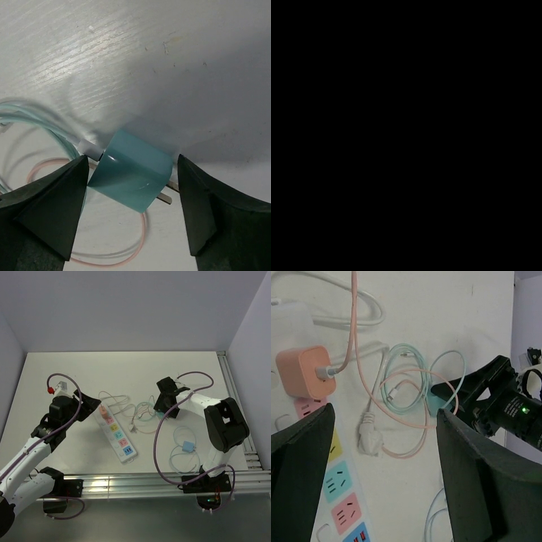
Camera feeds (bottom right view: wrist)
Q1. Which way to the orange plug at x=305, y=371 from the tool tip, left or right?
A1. left

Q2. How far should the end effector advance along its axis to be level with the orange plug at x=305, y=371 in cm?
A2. 6.1

